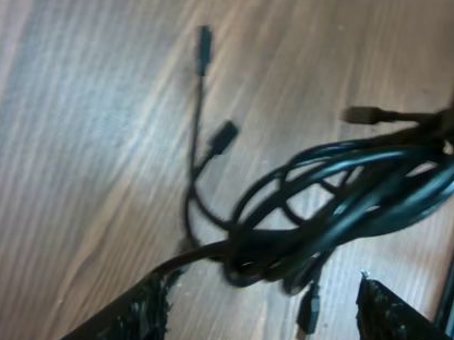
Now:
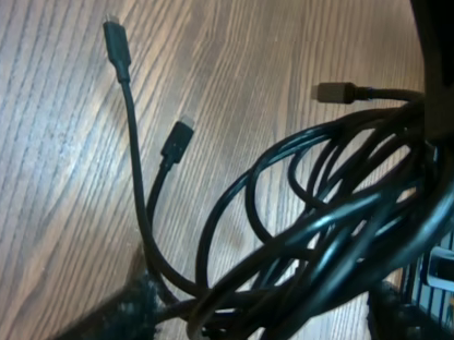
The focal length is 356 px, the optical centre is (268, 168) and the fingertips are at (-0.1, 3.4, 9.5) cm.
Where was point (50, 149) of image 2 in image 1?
[115, 122]
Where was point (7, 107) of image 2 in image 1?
[79, 77]
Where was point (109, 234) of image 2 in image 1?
[163, 209]
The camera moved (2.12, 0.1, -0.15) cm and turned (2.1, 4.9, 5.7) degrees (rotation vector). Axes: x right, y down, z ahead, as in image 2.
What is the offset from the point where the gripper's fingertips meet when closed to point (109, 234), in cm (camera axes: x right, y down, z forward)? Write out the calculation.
In image 1: (163, 209)
Lens distortion: small
Corrected for the turn = (163, 209) rotated by (-2.1, -4.9, -5.7) degrees = (134, 236)
Shift in x = 134 − 109 = 25 px
Pixels from centre = 134 − 268 = -134 px
Depth = (focal length × move right − pixels from centre × move ahead) / shift = (356 × 2.12 − (-134) × (-0.15)) / 25 = (754.72 − 20.1) / 25 = 734.62 / 25 = 29.4 cm
Right of the camera = (x − centre x) × depth / focal length = (109 − 268) × 29.4 / 356 = -13.1 cm
Down from the camera = (y − centre y) × depth / focal length = (234 − 168) × 29.4 / 356 = 5.5 cm
Offset = (right, down, depth) − fingertips = (-13.1, 5.5, 29.4) − (-0.1, 3.4, 9.5) = (-13.0, 2.1, 19.9) cm
Would the fingertips close on that exact spot? no
